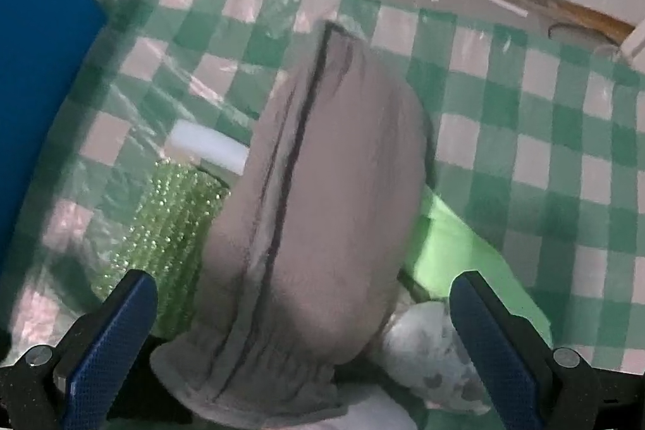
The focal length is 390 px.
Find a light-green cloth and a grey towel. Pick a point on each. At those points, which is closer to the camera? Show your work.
Light-green cloth: pixel (445, 250), depth ≈ 22.6 cm
Grey towel: pixel (305, 247), depth ≈ 16.4 cm
Depths: 16.4 < 22.6
Closer: grey towel
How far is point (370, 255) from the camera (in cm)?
17.1
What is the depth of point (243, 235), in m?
0.163
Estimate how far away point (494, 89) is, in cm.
25.9
